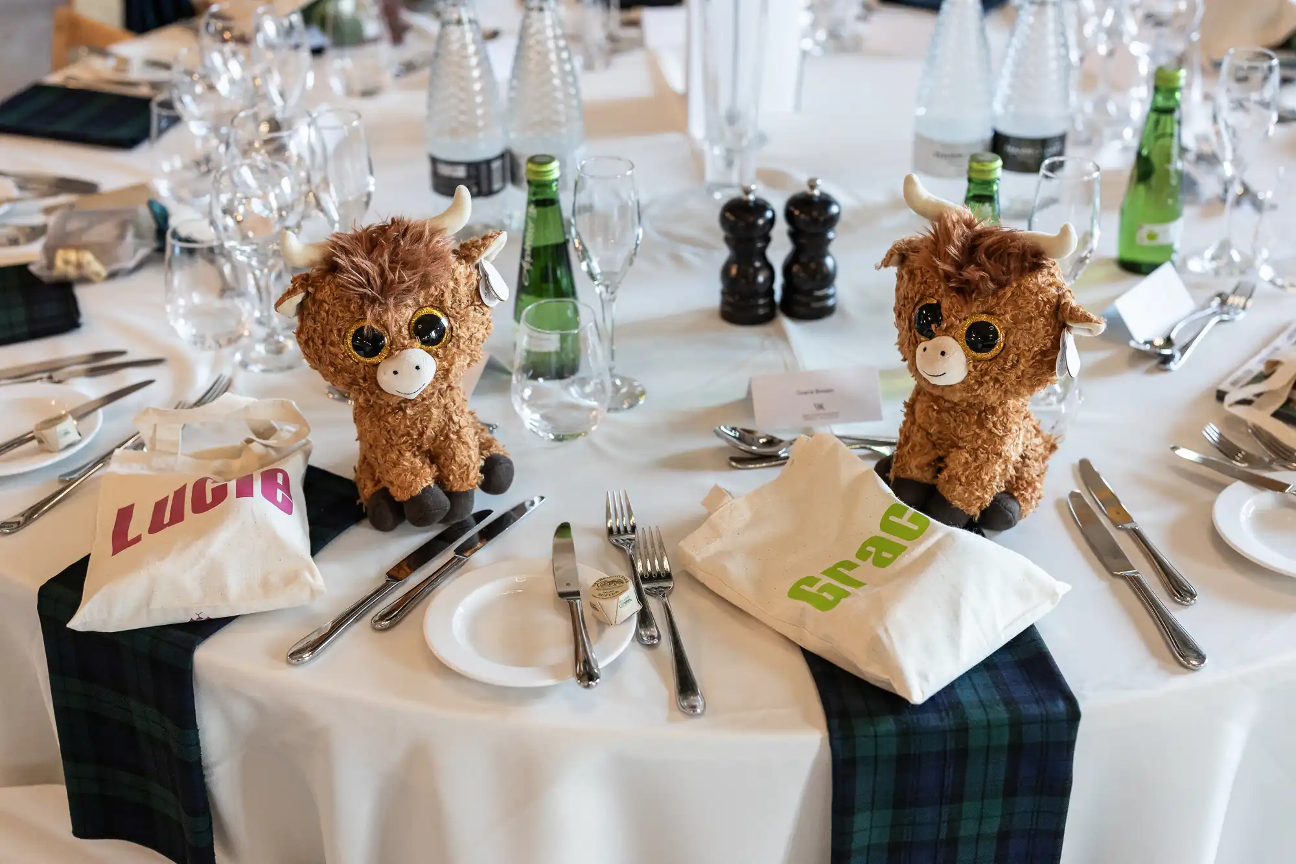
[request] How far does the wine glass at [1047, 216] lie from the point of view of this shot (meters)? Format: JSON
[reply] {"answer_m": 1.57}
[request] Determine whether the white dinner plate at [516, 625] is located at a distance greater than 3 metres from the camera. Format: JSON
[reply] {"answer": false}
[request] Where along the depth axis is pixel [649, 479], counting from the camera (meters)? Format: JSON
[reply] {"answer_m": 1.41}
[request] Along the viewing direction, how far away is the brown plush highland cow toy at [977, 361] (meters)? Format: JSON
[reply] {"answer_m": 1.23}
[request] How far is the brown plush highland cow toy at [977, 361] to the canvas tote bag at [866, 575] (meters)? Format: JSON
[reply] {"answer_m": 0.17}
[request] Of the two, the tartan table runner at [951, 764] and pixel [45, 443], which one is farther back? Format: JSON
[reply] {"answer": "pixel [45, 443]"}
